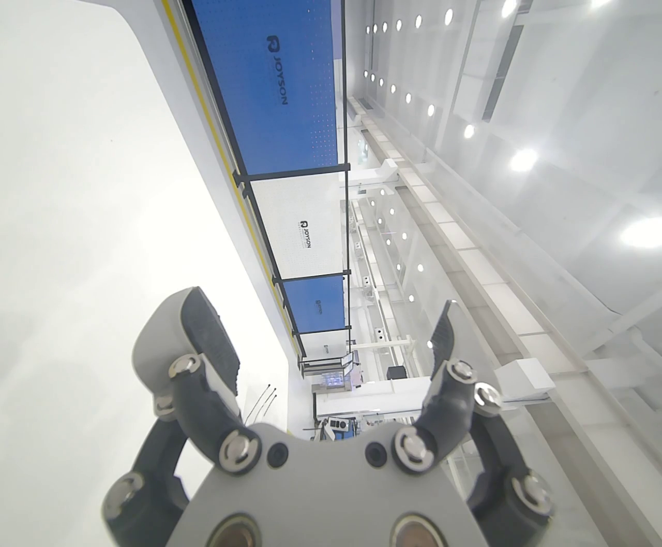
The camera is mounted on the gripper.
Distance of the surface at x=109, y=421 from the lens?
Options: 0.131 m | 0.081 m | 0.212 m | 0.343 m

0.212 m

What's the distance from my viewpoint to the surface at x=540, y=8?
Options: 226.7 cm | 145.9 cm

226.7 cm

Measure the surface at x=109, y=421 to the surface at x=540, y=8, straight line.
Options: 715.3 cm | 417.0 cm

417.0 cm

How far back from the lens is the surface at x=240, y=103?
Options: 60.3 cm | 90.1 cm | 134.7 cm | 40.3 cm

134.7 cm

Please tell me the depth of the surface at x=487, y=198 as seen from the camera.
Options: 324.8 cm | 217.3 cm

324.8 cm

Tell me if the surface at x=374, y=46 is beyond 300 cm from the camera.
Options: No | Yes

Yes

